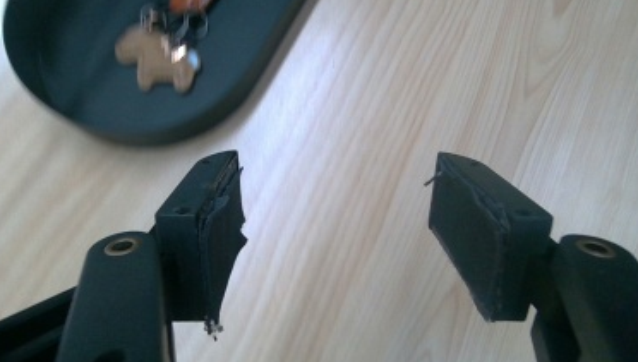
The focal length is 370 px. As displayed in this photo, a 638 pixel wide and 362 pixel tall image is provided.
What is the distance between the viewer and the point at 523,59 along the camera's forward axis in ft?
0.856

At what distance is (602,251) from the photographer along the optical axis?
0.073 meters

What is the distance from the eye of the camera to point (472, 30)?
264 mm

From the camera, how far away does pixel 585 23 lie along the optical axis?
0.270 meters

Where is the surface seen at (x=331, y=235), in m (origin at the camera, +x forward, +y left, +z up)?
(0.226, -0.008, -0.033)

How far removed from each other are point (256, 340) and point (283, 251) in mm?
52

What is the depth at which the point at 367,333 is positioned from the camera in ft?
0.700

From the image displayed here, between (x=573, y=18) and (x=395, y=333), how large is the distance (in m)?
0.255

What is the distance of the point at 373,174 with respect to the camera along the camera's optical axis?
236 mm

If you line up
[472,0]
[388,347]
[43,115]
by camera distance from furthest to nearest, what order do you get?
[472,0] → [43,115] → [388,347]

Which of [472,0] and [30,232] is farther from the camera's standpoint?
[472,0]

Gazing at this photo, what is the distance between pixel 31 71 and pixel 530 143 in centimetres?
32.4

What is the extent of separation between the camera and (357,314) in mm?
216

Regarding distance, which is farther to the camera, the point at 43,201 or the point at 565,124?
the point at 565,124

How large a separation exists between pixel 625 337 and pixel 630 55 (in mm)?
297

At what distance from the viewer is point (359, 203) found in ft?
0.759

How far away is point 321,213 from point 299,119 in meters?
0.063

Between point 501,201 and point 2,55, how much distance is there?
0.311 m

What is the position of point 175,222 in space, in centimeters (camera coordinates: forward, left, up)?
(7.5, 2.9, -0.8)

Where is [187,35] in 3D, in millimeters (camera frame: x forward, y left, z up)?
(251, 89, 99)

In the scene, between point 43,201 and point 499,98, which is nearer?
point 43,201

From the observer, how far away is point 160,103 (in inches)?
9.46

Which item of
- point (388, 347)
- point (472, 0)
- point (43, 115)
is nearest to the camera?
point (388, 347)
